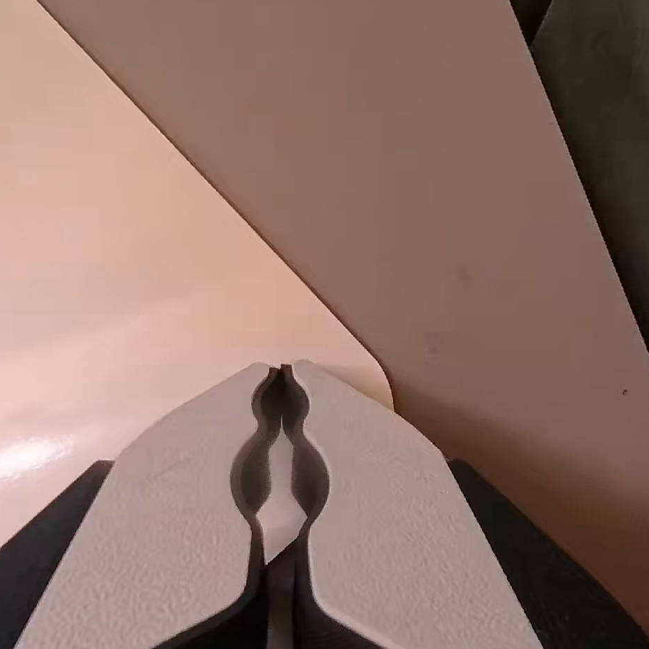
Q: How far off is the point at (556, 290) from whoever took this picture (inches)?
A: about 6.0 in
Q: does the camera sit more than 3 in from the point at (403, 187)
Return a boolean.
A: true
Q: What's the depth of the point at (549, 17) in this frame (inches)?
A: about 6.6 in
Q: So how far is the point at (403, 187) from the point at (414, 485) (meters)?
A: about 0.093 m
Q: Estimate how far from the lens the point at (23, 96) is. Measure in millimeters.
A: about 169 mm
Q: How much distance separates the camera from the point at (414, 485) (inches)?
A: about 3.5 in
